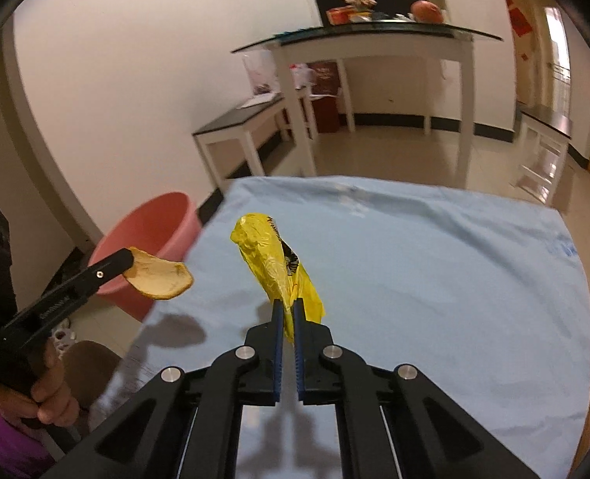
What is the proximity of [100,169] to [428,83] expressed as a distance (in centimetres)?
202.2

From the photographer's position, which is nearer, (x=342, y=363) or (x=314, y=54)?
(x=342, y=363)

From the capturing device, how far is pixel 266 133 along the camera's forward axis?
1667mm

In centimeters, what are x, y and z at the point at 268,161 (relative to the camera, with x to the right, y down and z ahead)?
(-18.2, -55.4, 162.8)

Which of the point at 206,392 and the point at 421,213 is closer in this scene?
the point at 206,392

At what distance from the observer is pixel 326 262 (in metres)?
0.241

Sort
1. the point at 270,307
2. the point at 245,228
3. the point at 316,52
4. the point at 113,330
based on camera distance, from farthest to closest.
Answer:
the point at 113,330
the point at 316,52
the point at 270,307
the point at 245,228

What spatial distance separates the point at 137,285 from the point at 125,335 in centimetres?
94.9

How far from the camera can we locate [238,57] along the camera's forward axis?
3.948 ft

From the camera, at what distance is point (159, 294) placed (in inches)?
6.52

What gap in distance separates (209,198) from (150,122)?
1.722 ft

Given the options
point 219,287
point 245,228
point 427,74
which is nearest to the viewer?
point 245,228

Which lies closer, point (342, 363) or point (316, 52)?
point (342, 363)

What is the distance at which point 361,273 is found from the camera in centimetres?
22.1

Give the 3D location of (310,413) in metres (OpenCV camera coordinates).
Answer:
(0.012, 0.125, 0.140)

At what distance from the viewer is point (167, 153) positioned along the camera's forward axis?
3.034 ft

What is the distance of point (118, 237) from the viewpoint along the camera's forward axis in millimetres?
367

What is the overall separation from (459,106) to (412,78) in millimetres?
424

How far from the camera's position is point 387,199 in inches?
10.62

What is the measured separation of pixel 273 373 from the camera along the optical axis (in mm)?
70

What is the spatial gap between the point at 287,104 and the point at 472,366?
2.843ft

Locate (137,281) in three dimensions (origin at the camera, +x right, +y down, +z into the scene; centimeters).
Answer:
(-13.3, 3.4, 16.9)

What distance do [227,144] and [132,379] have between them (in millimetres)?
1347
